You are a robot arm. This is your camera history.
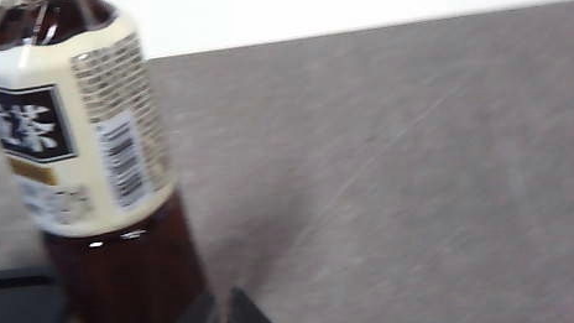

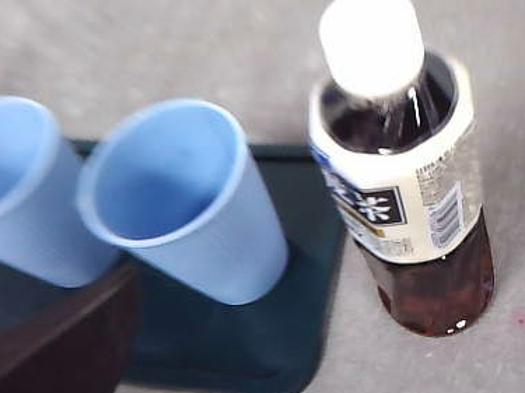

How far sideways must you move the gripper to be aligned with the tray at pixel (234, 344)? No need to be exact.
69 millimetres to the left
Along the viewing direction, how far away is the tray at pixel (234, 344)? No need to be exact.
approx. 356 millimetres
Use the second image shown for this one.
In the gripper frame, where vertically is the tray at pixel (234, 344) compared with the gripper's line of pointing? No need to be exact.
168 millimetres down
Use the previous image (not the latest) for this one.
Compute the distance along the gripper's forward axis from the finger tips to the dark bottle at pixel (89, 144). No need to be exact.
approx. 72 millimetres
